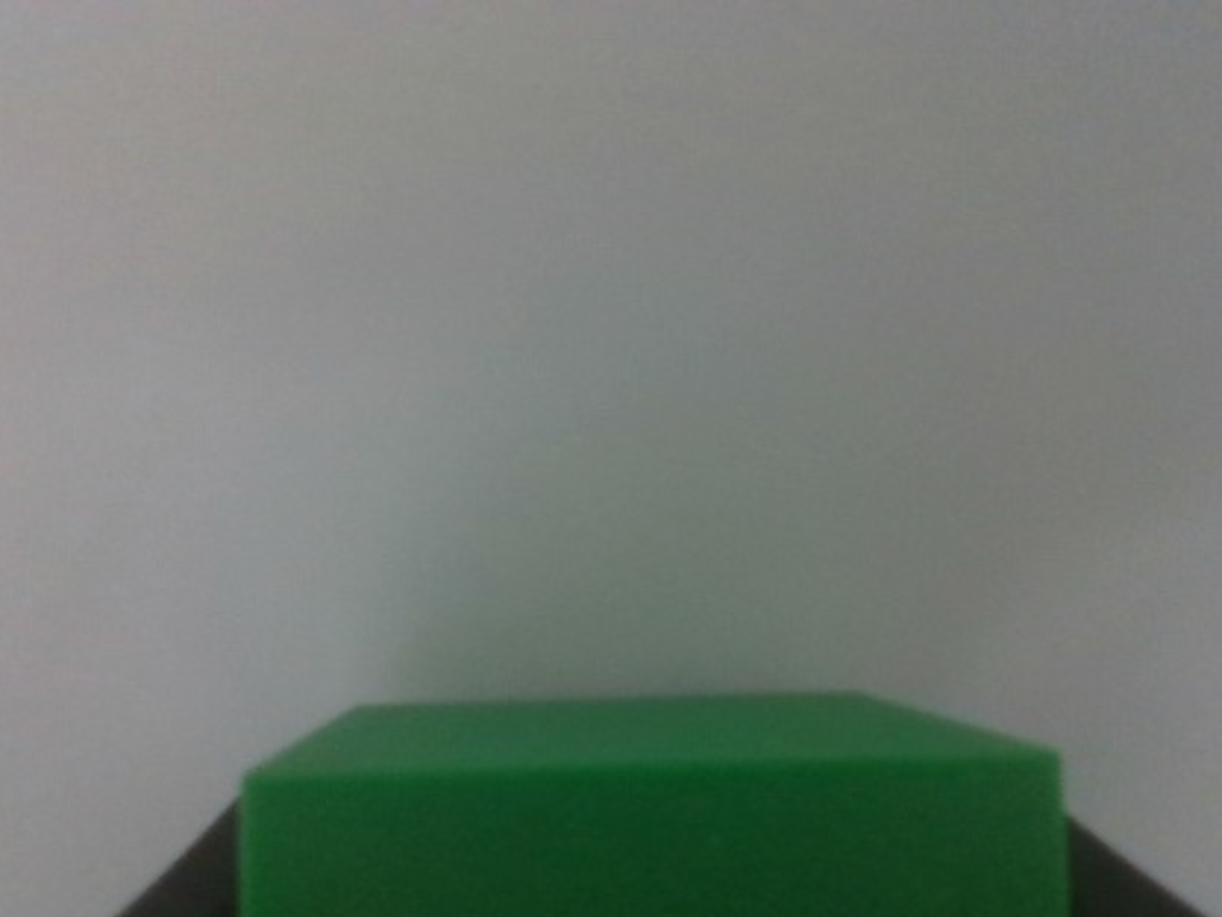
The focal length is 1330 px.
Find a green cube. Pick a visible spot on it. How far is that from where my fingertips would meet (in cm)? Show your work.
Where the fingertips would meet: pixel (649, 855), depth ≈ 11.9 cm
Green cube: pixel (668, 877), depth ≈ 8.8 cm
Forward = object depth - fingertip depth = 8.8 - 11.9 = -3.1 cm
Right of the fingertips ≈ 0.0 cm
Down from the fingertips ≈ -0.6 cm
Distance = sqrt(forward^2 + right^2 + down^2) = sqrt((-3.1)^2 + 0.0^2 + (-0.6)^2) = 3.2 cm
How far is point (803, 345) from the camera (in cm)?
14.5
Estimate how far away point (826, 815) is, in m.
0.089
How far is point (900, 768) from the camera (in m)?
0.091
